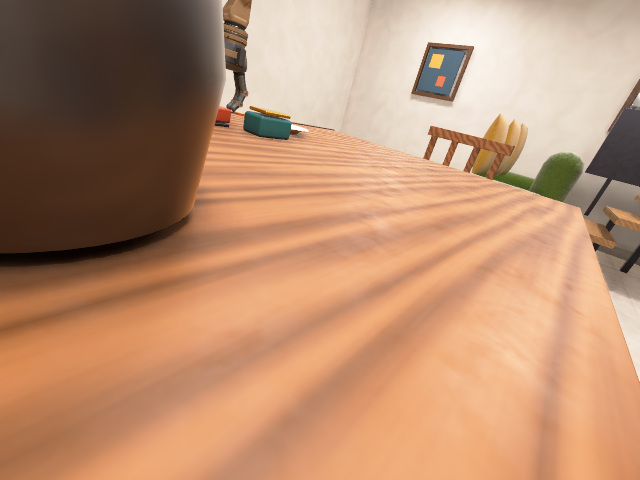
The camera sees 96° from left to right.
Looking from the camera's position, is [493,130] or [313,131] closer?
[313,131]

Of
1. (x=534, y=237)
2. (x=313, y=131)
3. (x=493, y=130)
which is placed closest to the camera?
(x=534, y=237)

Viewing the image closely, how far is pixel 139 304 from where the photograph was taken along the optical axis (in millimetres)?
133

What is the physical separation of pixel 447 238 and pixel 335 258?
0.17 m

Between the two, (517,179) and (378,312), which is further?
(517,179)

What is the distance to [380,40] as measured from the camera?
5.36 metres

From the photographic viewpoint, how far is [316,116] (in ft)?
18.18

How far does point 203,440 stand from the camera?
89 millimetres

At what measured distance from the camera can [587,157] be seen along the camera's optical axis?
12.738 feet

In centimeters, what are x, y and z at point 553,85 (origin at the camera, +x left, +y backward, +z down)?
(-319.3, -396.9, -211.2)

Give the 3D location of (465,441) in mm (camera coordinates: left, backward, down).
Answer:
(-55, -110, 76)

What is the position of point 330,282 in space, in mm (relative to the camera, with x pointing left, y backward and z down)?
(-7, -187, 27)

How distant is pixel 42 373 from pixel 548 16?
577.7 centimetres

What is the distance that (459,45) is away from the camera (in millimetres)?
4523

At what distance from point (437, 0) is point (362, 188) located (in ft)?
19.48

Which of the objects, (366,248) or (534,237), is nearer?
(366,248)

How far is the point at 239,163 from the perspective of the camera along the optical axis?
1.352 ft

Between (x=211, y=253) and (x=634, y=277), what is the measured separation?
182.55 inches

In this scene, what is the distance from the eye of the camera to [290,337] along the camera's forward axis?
13.6 centimetres

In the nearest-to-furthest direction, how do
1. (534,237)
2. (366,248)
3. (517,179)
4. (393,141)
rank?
(366,248)
(534,237)
(517,179)
(393,141)

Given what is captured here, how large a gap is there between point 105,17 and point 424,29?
20.175ft

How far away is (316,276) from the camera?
0.19m

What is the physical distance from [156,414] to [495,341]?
175 millimetres
